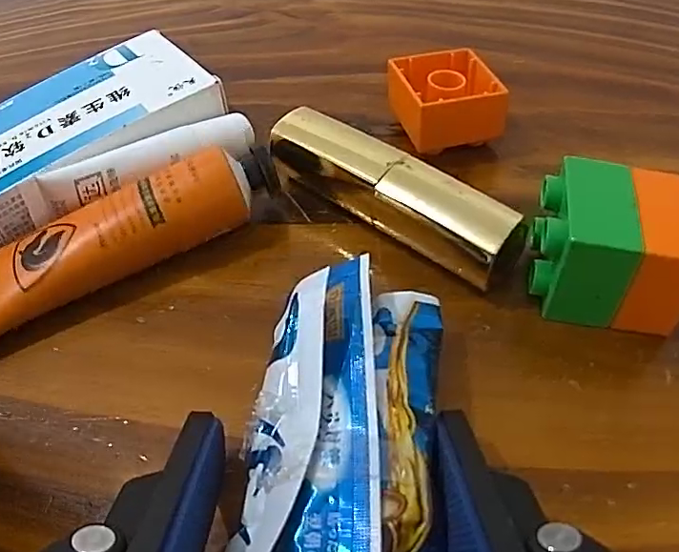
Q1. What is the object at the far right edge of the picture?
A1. It is a green and orange toy building block assembly with studs on its left side.

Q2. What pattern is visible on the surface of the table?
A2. Brown wood grain

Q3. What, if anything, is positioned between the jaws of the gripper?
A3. A crumpled blue and white packet with gold-coloured details is between the jaws.

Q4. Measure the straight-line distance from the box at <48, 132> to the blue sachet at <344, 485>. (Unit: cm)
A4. 15.4

